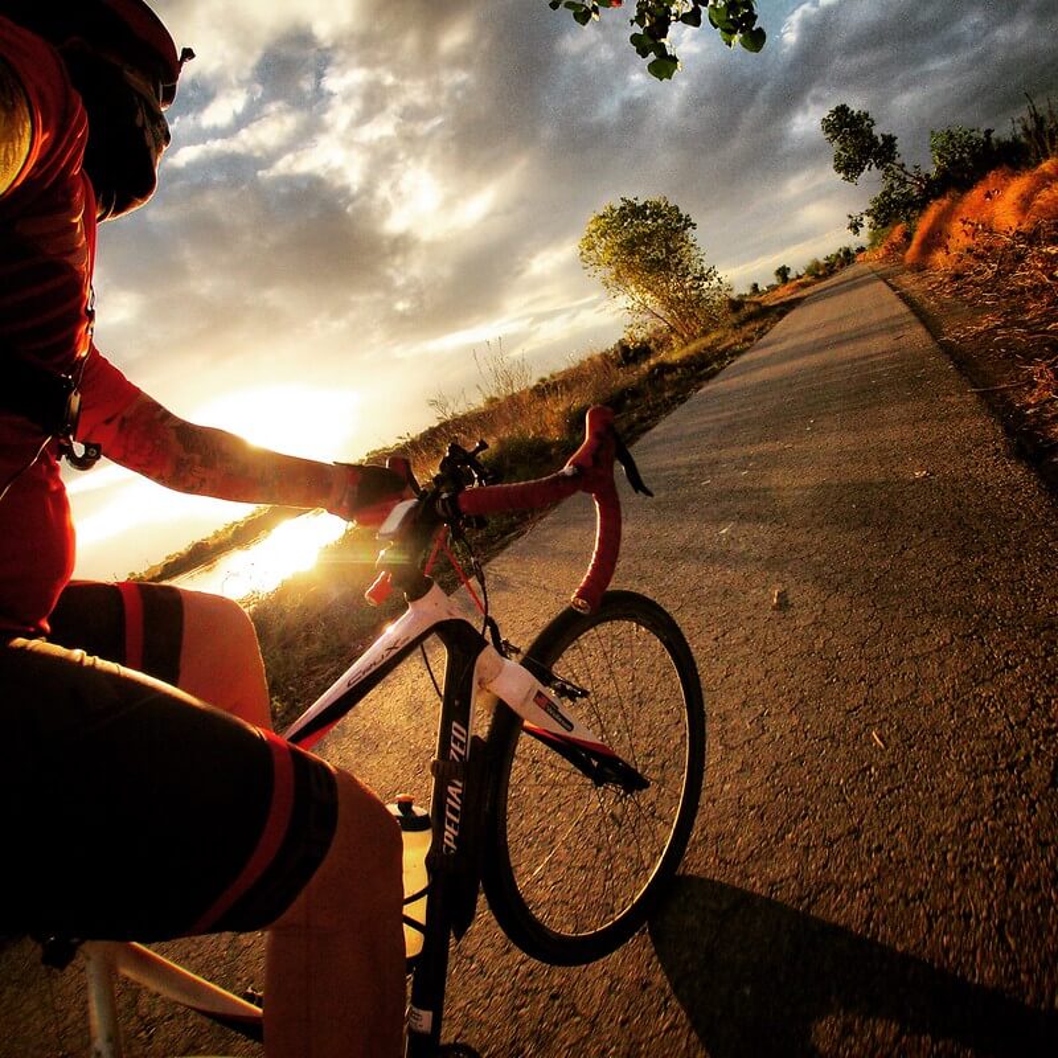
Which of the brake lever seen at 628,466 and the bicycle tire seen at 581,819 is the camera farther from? It would be the bicycle tire.
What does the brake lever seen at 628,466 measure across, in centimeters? 1.6 cm, roughly.
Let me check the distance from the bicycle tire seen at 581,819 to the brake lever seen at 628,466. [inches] Best guess: 22.8 in.
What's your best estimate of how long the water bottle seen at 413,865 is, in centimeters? It's 20.9 cm long.
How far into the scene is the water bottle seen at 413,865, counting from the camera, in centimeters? About 84.1 cm from the camera.
